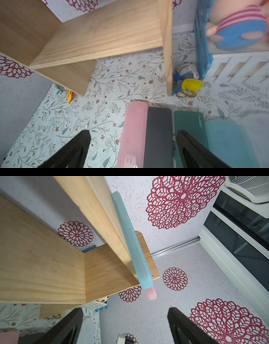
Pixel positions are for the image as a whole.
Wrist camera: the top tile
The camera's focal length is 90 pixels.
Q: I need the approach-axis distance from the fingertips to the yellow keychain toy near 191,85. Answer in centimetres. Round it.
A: 17cm.
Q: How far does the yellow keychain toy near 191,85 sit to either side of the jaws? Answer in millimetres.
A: Right: 161mm.
